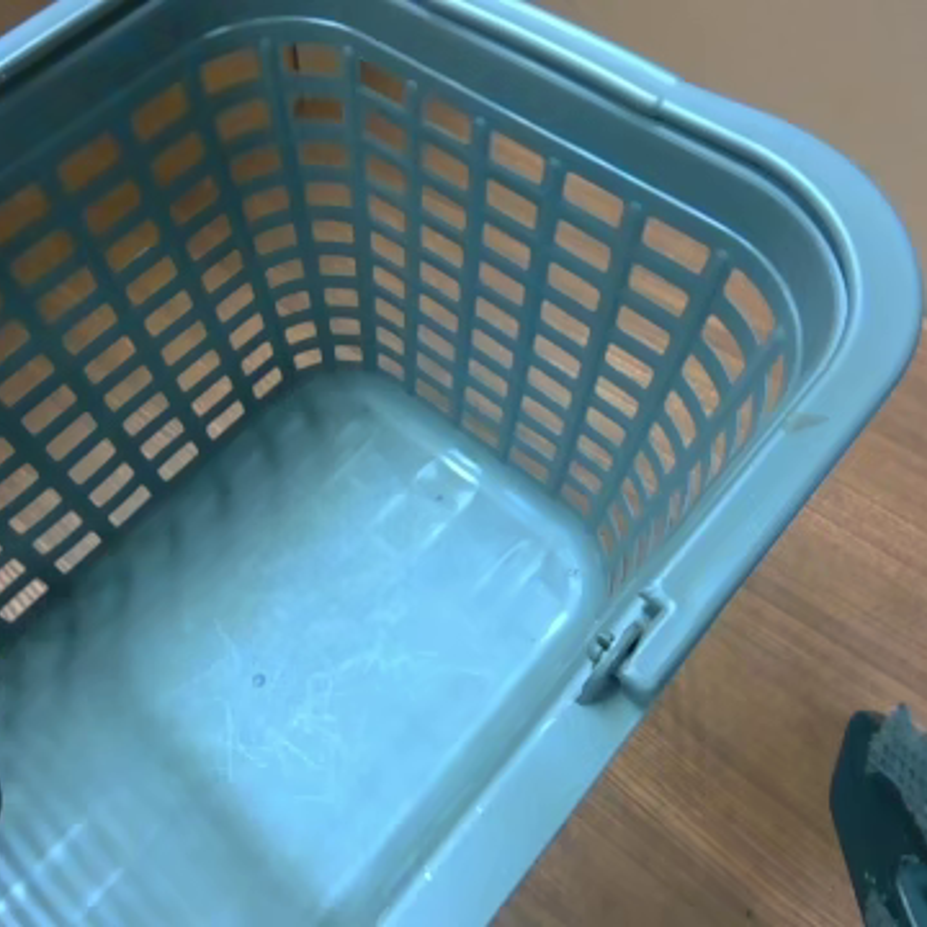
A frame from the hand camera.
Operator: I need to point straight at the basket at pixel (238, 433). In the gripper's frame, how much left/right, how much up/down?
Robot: 107 millimeters to the left, then 129 millimeters down.
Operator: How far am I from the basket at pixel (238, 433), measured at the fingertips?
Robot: 418 millimeters.
